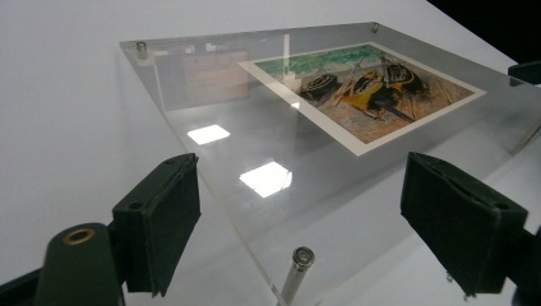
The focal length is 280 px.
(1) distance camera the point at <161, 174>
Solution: Close to 8.2 cm.
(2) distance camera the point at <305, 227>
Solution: Close to 18.1 cm.
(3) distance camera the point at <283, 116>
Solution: Close to 23.8 cm.
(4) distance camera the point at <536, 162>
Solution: Close to 29.5 cm.
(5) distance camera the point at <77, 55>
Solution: Close to 22.3 cm.
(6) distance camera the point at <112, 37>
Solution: Close to 24.7 cm.
